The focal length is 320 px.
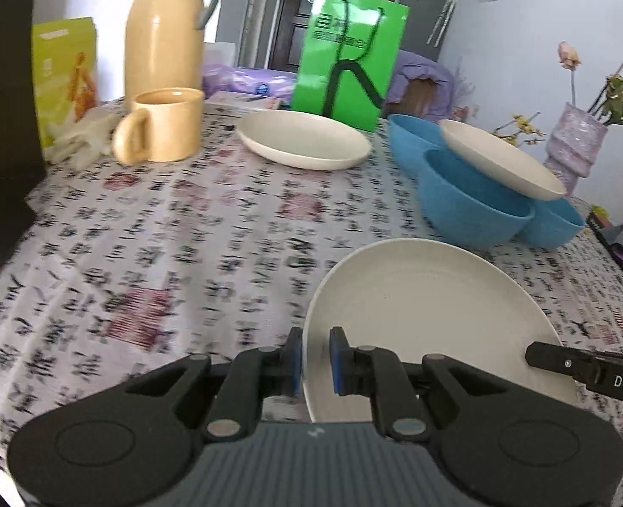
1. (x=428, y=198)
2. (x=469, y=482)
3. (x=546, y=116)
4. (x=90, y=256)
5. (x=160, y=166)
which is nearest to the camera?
(x=469, y=482)

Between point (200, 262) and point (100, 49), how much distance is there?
134.28 inches

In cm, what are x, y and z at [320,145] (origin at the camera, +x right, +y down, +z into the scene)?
(1.4, -16.7, 47.4)

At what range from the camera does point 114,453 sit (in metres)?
0.04

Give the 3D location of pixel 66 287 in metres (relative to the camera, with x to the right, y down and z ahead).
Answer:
(-0.187, 0.026, 0.189)

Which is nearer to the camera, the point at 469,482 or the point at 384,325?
the point at 469,482

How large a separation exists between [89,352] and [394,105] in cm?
125.2

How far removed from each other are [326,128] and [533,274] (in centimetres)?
38.2

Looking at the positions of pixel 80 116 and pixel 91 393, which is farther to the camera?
pixel 80 116

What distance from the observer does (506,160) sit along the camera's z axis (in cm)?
40.3

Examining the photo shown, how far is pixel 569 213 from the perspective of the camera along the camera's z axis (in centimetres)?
37.4

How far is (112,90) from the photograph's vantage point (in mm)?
2422

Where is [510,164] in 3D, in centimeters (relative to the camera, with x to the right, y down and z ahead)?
(29.9, -13.6, 39.9)

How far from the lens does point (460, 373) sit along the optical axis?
8.0cm

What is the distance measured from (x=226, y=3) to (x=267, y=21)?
5.756ft

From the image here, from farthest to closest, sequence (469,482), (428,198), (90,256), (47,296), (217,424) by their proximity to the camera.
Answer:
(428,198), (90,256), (47,296), (217,424), (469,482)

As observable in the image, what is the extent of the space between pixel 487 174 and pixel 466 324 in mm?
192

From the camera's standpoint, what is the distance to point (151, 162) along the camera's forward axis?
0.35 m

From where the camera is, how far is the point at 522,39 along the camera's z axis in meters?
1.17

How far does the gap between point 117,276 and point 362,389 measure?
0.668 feet

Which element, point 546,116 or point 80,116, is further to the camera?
point 546,116

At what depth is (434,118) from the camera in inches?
43.28

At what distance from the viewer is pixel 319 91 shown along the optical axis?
555mm
